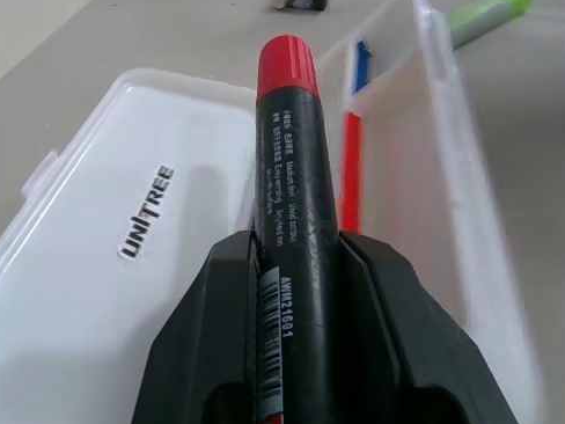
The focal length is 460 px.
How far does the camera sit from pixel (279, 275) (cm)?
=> 8.3 cm.
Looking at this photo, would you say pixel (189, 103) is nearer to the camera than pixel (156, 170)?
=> Nope.
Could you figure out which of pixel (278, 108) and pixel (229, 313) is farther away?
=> Pixel (278, 108).
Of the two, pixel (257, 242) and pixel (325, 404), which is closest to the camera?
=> Pixel (325, 404).
